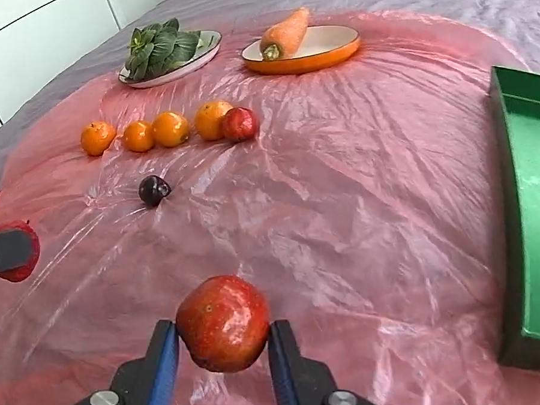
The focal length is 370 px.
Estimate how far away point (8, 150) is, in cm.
54.5
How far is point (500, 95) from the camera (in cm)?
23.6
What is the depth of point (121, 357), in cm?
21.4
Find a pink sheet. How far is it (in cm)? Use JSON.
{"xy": [360, 212], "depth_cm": 23.0}
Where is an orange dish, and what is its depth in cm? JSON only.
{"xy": [334, 36], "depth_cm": 46.6}
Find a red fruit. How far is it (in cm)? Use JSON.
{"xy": [224, 318], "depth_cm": 11.1}
